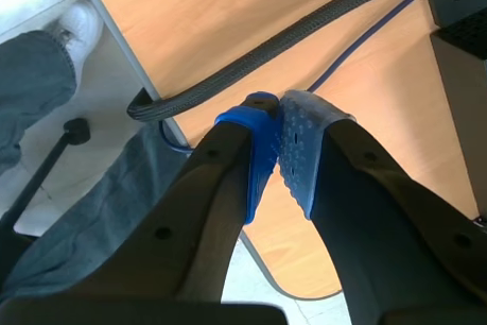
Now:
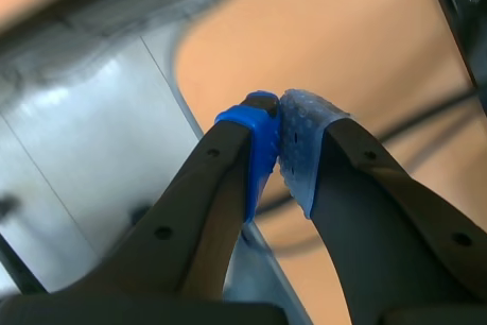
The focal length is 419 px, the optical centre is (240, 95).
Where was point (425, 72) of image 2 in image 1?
out of view
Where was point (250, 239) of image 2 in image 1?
[172, 135]
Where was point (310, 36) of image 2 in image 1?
out of view
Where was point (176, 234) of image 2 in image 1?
on the gripper
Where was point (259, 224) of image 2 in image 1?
[180, 118]
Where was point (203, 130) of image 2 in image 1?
[109, 9]
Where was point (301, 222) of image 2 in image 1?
hidden
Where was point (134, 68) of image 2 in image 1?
out of view
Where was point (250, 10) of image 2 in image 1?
out of view
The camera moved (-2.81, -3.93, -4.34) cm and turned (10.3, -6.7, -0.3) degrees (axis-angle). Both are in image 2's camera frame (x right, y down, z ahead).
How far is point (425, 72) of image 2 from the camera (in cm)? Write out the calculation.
Same point in image 1: out of view, so can't triangulate
Depth ≈ 37.4 cm
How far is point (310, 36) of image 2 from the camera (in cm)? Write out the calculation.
Same point in image 1: out of view, so can't triangulate
Depth ≈ 36.6 cm
